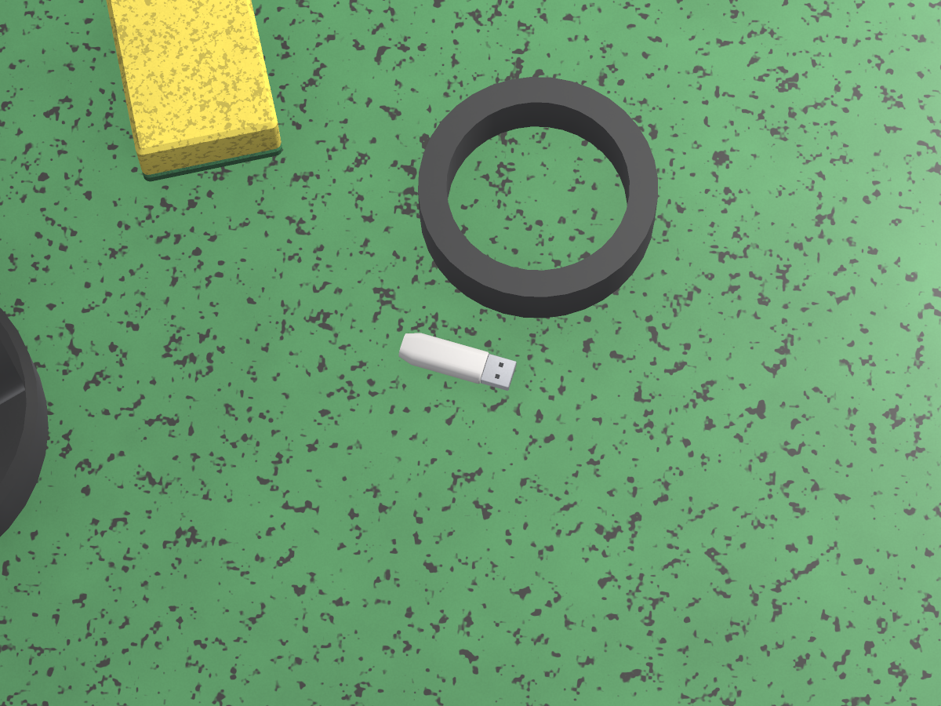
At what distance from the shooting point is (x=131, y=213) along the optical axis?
1152 millimetres

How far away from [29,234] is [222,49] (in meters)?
0.113

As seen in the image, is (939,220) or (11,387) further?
(939,220)

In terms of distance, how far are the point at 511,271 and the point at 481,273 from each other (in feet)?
0.041

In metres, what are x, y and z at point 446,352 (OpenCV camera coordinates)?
(-0.010, 0.000, 1.120)

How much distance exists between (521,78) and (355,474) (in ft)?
0.597

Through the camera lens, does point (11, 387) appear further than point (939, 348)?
No

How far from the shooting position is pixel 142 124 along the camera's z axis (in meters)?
1.133

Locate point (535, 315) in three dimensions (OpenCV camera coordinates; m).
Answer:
(0.027, -0.015, 1.131)

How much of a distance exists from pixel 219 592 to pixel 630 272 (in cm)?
21.6

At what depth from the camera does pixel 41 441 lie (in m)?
1.101

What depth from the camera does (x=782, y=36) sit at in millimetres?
1178

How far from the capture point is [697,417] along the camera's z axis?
1.118 metres

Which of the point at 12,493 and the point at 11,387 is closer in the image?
the point at 11,387

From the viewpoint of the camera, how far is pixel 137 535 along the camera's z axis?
3.617 feet

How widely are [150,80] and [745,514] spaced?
12.06 inches

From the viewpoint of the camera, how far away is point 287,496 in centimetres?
110.8

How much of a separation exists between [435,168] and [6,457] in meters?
0.213

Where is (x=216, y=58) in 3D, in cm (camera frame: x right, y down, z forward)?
(-10.7, -12.4, 114.3)

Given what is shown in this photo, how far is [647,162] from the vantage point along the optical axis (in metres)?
1.132

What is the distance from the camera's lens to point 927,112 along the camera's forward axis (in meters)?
1.165
